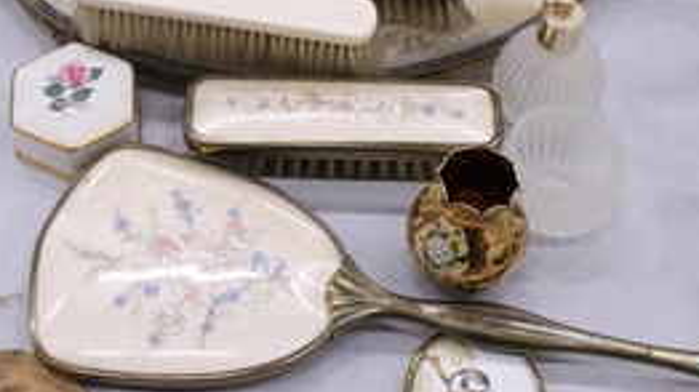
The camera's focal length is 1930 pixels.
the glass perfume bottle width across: 0.063 m
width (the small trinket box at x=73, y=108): 0.066 m
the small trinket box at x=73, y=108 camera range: 0.900 m
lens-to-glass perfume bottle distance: 0.895 m
